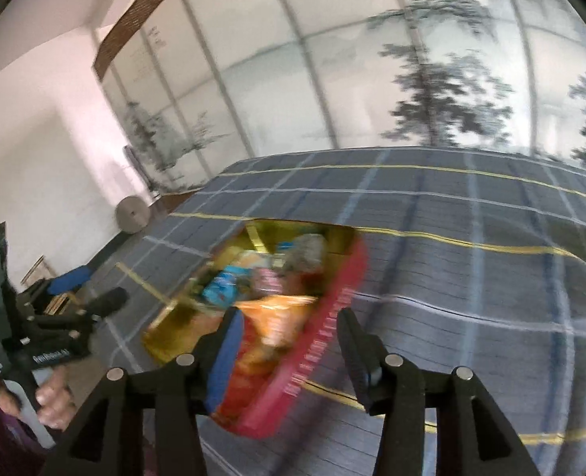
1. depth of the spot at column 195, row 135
147.0 cm.
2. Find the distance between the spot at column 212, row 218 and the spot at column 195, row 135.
123.9 cm.
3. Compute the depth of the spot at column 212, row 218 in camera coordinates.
53.2 cm.
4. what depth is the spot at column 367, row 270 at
27.8 cm.
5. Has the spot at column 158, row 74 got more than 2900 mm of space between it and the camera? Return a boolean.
False
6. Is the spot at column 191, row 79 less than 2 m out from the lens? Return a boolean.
True
